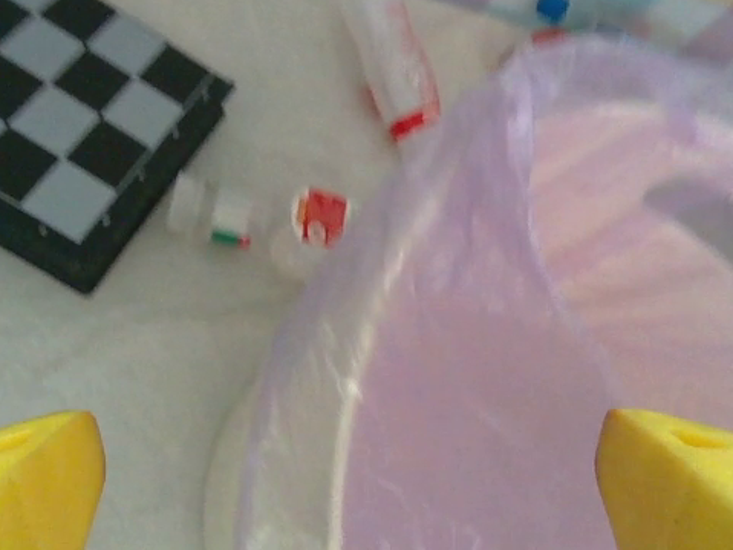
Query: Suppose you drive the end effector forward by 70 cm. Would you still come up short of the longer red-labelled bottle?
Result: No.
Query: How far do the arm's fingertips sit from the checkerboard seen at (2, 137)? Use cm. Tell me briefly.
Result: roughly 36.4 cm
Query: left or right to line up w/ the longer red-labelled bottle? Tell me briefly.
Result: right
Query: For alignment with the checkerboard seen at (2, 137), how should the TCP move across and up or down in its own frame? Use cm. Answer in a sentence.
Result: It's 21.5 cm left and 4.8 cm down in the gripper's frame.
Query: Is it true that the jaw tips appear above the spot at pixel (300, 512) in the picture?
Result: Yes.
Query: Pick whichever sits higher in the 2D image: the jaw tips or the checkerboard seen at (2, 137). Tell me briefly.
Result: In the 2D image, the checkerboard seen at (2, 137) appears higher than the jaw tips.
